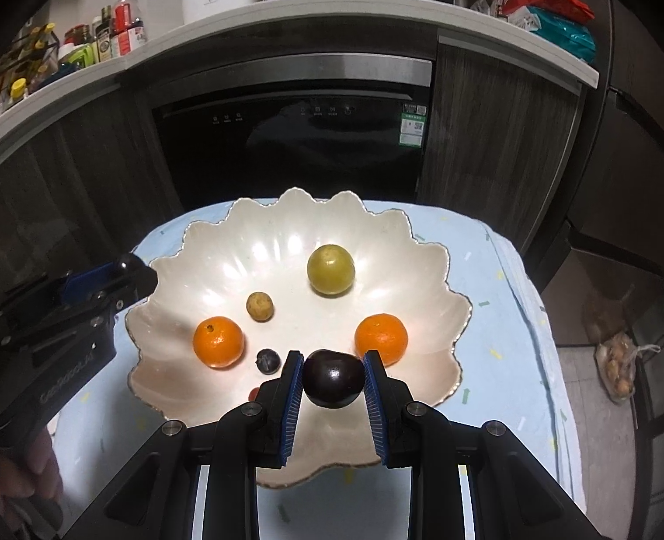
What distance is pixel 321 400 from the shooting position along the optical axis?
102mm

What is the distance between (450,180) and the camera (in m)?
0.491

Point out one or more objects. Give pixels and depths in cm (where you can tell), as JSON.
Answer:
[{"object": "small rough tan fruit", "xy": [260, 306], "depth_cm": 23.8}, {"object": "tiny dusky blue-black fruit", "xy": [267, 361], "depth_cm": 20.8}, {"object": "pale blue cloth", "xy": [493, 325], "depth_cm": 24.0}, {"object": "black glass-fronted appliance", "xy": [294, 150]}, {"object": "smooth yellow-green round fruit", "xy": [331, 268], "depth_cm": 24.7}]

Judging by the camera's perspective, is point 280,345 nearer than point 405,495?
No

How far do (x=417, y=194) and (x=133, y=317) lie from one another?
0.533 meters

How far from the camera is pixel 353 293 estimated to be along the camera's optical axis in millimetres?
271

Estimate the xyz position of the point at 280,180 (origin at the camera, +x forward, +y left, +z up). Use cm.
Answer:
(55.6, 11.1, 19.4)

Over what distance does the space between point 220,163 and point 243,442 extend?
23.59 inches

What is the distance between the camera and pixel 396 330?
0.654 ft

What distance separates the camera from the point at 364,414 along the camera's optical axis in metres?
0.181

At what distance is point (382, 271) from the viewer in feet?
0.894

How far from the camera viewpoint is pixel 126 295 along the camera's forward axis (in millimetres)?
114

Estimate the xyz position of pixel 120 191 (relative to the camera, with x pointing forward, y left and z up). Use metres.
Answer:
(0.444, 0.468, 0.183)

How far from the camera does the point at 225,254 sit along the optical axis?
0.914ft

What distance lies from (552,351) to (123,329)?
0.488 meters

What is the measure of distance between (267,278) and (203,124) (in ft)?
1.365

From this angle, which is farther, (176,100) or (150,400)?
(176,100)

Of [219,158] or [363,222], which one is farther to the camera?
[219,158]
